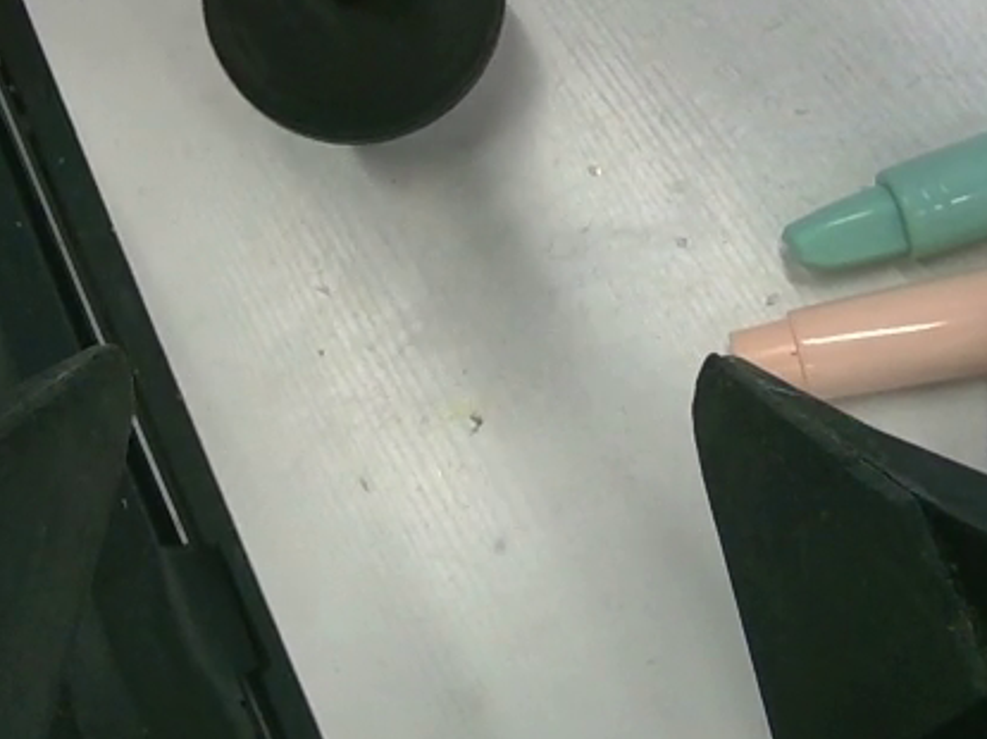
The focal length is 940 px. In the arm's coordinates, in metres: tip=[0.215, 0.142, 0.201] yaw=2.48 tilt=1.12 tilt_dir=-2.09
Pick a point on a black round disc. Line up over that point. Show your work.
Black round disc: at (368, 70)
Where the gripper would land: (577, 433)
Offset right in the image ≈ -0.061 m
Offset up in the image ≈ 0.122 m
Image right, in the arm's axes = (cos(yaw), sin(yaw)) = (cos(2.48), sin(2.48)) = (-0.789, 0.614)
Image up, in the arm's axes = (-sin(yaw), cos(yaw)) = (-0.614, -0.789)
Move = offset right × image right + offset up × image up = -0.061 × (-0.789, 0.614) + 0.122 × (-0.614, -0.789) = (-0.027, -0.134) m
Goal = tip + move = (0.215, 0.142) + (-0.027, -0.134) = (0.188, 0.008) m
Distance to move = √((-0.027)² + (-0.134)²) = 0.137 m
Already lined up (within 0.02 m)? 0.137 ≥ 0.02, so no
